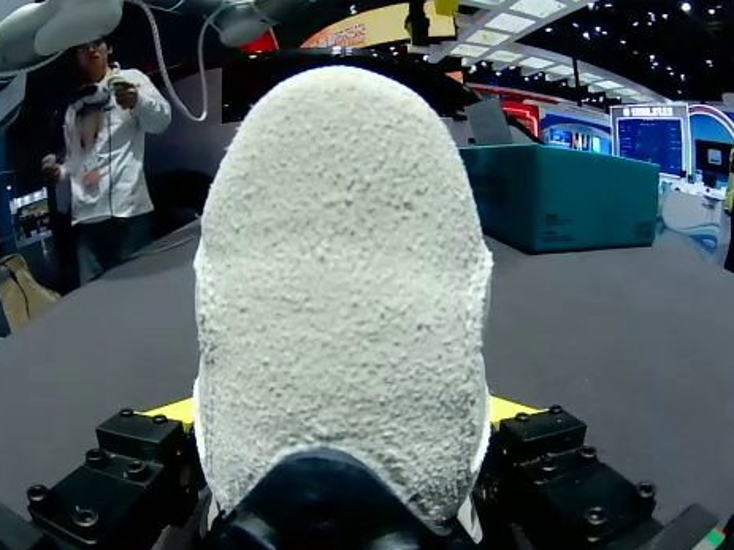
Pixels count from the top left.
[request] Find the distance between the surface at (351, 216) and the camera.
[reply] about 6.4 centimetres
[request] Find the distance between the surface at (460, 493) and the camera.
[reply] about 6.3 centimetres
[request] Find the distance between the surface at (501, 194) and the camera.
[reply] about 46.3 centimetres
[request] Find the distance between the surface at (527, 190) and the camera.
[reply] about 39.7 centimetres
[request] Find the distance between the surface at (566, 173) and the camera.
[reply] about 36.8 centimetres
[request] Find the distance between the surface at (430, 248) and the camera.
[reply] about 6.7 centimetres
